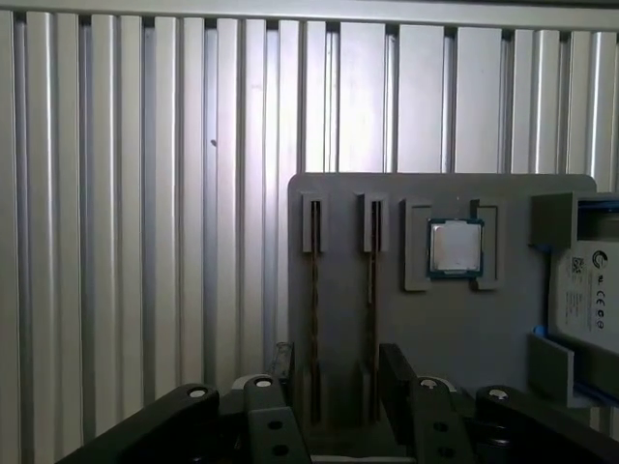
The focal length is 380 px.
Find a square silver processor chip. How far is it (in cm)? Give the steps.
Pixel: (455, 239)
Opposite edges: (454, 276), (456, 220)
Size in pixels = sqrt((456 - 454)^2 + (276 - 220)^2) = 56 px
Real size: about 3.5 cm
Depth = focal length * real size / size in pixels = 380 * 3.5 / 56 = 23.8 cm
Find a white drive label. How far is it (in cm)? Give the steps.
Pixel: (585, 314)
Opposite edges: (584, 241), (584, 341)
Size in pixels = 341 - 241 = 100 px
Real size: about 5.8 cm
Depth = focal length * real size / size in pixels = 380 * 5.8 / 100 = 22.0 cm
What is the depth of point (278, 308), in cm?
25.4
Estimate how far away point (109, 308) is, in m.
0.250
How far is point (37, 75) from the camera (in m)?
0.242
